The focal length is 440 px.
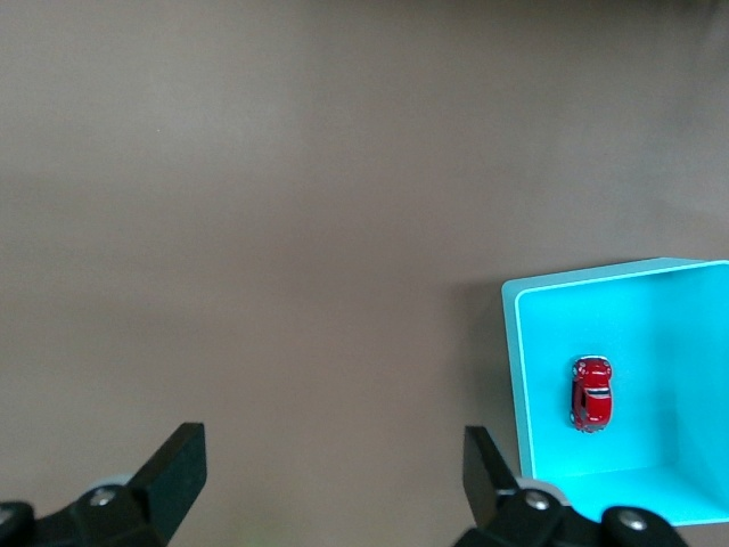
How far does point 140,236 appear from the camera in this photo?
0.600 m

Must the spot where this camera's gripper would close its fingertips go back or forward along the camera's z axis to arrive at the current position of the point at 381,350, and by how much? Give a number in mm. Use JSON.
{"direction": "forward", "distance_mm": 449}

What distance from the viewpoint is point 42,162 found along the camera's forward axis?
58.8cm

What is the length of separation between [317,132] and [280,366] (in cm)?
32.2

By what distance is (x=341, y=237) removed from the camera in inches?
23.11

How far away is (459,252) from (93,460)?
63.0 cm

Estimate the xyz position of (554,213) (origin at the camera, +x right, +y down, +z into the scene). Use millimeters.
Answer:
(242, -81, 569)

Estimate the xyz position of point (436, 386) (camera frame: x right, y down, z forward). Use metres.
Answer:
(0.098, 0.156, 0.619)

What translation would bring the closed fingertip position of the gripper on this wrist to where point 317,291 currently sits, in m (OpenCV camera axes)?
(-0.057, -0.039, 0.438)

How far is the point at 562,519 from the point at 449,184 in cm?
50.3

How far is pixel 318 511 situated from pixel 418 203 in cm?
48.1

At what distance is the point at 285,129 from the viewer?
565 mm

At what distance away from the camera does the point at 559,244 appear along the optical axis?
0.576 meters

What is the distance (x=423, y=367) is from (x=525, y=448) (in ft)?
0.539

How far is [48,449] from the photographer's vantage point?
668 mm

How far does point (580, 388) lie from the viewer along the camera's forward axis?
1.914ft

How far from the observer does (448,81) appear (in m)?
0.545

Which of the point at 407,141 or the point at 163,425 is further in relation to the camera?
the point at 163,425

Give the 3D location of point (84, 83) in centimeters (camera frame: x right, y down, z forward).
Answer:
(-36.6, -24.9, 56.6)

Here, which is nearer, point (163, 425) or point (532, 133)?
point (532, 133)

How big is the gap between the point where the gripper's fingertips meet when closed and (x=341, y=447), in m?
0.517

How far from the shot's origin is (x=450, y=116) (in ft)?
1.813

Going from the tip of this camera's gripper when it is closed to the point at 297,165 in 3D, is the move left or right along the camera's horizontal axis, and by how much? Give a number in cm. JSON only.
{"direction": "left", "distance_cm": 7.9}

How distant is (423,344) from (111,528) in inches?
20.93

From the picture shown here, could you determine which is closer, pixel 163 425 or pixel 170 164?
pixel 170 164
